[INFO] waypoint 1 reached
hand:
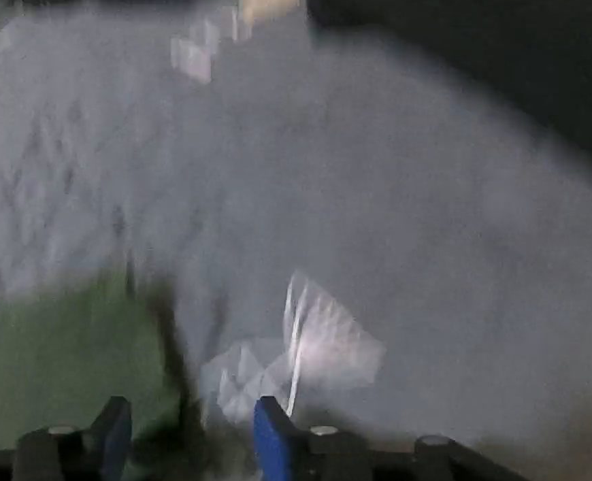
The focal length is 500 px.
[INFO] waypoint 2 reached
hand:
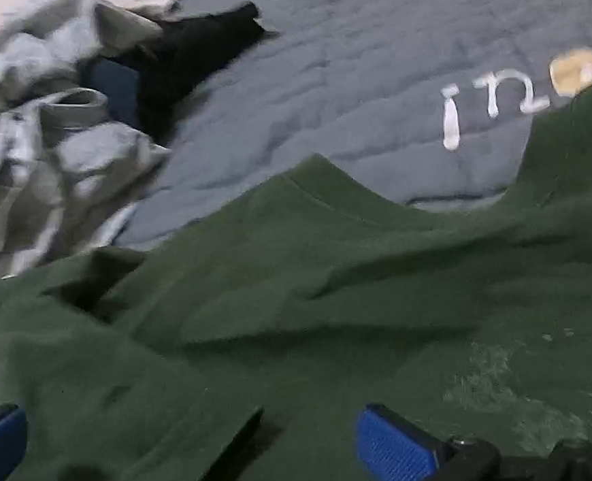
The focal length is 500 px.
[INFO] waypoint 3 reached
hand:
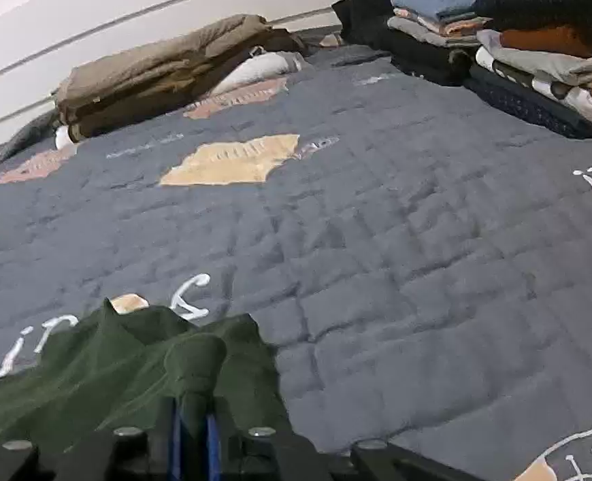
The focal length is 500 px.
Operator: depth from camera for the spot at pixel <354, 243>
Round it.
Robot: That's 17 inches.
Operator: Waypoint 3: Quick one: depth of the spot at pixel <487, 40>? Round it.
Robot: That's 28 inches.
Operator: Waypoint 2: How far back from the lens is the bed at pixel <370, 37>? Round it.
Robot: 18 inches from the camera.
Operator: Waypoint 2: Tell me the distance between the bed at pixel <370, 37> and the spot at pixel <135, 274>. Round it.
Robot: Estimated: 14 inches.
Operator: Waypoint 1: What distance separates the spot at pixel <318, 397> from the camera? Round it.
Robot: About 6 inches.
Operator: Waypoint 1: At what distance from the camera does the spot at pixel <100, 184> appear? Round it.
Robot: The camera is 12 inches from the spot at pixel <100, 184>.
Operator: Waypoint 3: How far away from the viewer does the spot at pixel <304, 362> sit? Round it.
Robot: The camera is 12 inches from the spot at pixel <304, 362>.
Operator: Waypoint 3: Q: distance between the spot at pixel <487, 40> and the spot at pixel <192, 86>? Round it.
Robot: About 32 inches apart.
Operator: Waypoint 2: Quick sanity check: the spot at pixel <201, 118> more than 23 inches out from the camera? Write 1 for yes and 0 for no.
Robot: 0
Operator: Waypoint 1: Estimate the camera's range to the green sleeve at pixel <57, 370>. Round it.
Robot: The camera is 7 inches from the green sleeve at pixel <57, 370>.
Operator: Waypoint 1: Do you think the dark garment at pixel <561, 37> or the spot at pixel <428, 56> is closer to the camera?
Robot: The closer one is the dark garment at pixel <561, 37>.
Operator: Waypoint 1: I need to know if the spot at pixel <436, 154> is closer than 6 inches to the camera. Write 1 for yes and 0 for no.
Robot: 0
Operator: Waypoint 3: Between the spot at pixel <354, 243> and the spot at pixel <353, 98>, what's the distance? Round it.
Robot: My estimate is 22 inches.
